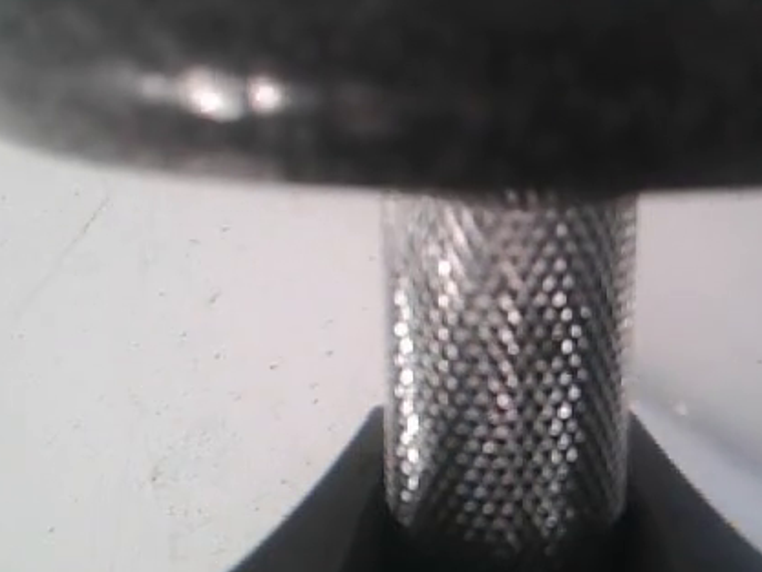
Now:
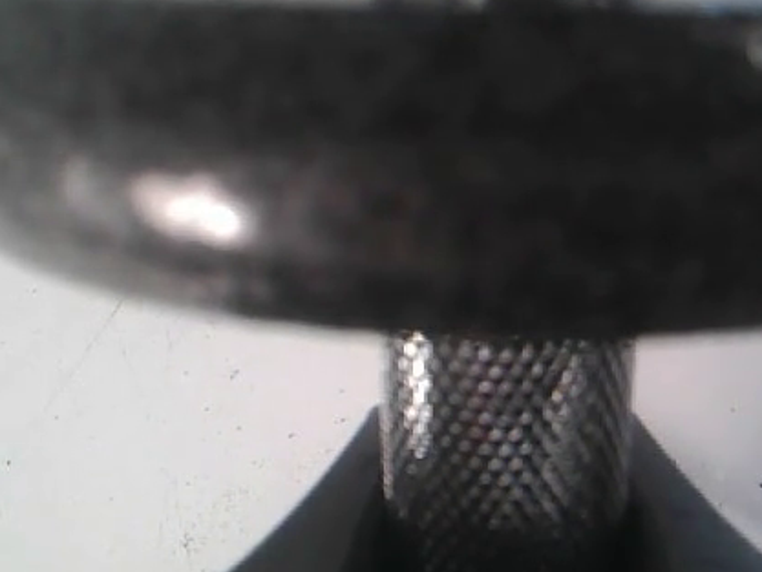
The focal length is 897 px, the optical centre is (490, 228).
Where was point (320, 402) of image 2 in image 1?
[306, 333]
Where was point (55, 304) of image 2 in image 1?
[23, 215]
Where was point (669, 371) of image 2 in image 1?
[689, 318]
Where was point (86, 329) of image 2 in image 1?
[56, 244]
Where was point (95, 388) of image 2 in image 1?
[64, 306]
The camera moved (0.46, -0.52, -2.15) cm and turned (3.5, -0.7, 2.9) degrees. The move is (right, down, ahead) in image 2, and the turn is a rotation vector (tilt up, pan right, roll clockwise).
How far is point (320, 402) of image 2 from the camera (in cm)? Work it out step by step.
Same point in image 1: (306, 333)
Lens distortion: small
Without the rotation = (306, 333) rotated by (-3.5, 0.7, -2.9) degrees = (323, 398)
Shift in y = 398 − 402 = -4 px, too small to triangulate
Estimated depth ≈ 26.2 cm
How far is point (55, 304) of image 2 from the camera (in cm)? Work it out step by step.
Same point in image 1: (23, 215)
Lens distortion: small
Without the rotation = (23, 215) rotated by (-3.5, 0.7, -2.9) degrees = (37, 293)
Shift in x = 37 − 55 = -18 px
Pixels from centre = 37 − 490 = -453 px
Depth = (focal length × move right − pixels from centre × move ahead) ÷ shift = (897 × 0.46 − (-453) × (-2.15)) ÷ (-18) = (412.62 − 973.95) ÷ (-18) = -561.33 ÷ (-18) = 31.2 cm
